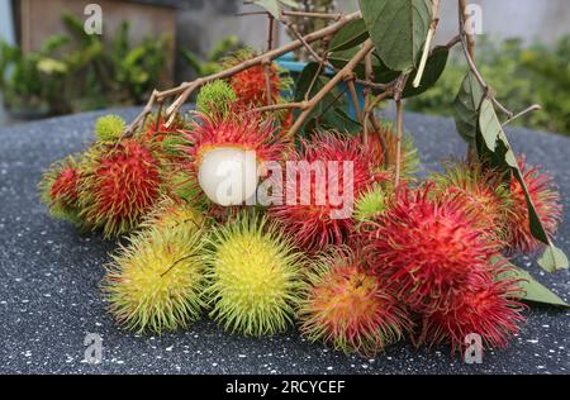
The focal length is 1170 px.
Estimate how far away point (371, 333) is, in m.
0.59
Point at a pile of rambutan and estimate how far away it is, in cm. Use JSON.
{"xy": [305, 228], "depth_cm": 60.7}
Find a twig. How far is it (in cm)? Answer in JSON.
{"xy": [331, 86], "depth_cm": 67.6}
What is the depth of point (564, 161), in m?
1.02
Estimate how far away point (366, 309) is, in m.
0.58
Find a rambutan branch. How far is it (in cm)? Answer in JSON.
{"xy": [233, 70], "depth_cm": 68.2}
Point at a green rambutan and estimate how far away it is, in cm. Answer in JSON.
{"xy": [252, 276], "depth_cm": 58.8}
